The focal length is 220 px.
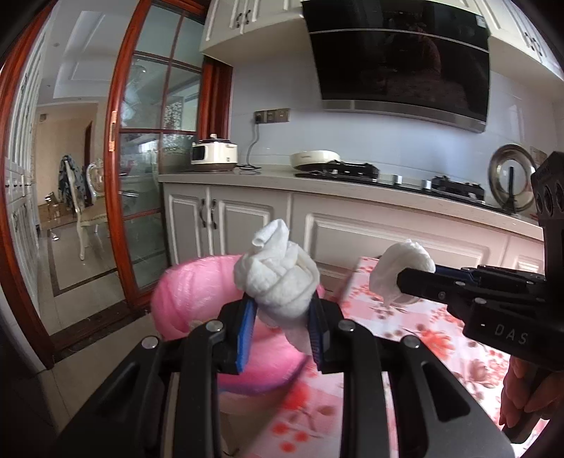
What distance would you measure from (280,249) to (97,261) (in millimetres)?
2421

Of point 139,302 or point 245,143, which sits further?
point 245,143

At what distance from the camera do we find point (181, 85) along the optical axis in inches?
43.34

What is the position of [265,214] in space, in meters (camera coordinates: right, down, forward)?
(-0.055, -0.062, 0.770)

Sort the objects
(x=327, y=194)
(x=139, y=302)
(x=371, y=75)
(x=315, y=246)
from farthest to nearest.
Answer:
(x=139, y=302) > (x=371, y=75) > (x=315, y=246) > (x=327, y=194)

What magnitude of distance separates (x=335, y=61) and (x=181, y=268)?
1076 mm

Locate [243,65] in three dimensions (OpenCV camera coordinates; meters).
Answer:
(-0.278, -1.223, 1.231)

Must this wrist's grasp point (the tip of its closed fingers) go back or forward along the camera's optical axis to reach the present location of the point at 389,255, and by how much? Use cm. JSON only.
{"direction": "forward", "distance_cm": 2.2}

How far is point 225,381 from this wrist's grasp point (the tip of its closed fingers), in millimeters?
183

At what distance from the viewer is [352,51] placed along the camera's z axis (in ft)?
2.320

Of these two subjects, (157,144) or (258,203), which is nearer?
(258,203)

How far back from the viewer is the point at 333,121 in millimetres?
1084

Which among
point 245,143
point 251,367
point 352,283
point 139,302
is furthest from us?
point 245,143

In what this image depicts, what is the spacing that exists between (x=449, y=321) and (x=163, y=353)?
45.5 cm

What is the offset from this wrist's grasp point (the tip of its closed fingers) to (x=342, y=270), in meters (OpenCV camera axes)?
(0.200, 0.089, 0.552)

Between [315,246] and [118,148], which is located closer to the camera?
[315,246]

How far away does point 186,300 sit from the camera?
34.4 centimetres

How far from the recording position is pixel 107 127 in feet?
2.448

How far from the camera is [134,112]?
2.930 feet

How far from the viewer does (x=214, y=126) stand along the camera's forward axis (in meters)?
1.404

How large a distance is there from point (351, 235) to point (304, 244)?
0.544ft

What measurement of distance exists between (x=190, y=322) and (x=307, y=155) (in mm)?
811

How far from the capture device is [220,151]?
3.662 ft

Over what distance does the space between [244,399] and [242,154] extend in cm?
143.5

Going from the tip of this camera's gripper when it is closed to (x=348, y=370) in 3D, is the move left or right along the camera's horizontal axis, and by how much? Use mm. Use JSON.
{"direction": "right", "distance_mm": 22}

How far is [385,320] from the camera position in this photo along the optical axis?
0.332m

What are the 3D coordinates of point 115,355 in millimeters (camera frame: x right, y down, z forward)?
(-847, 629, 726)
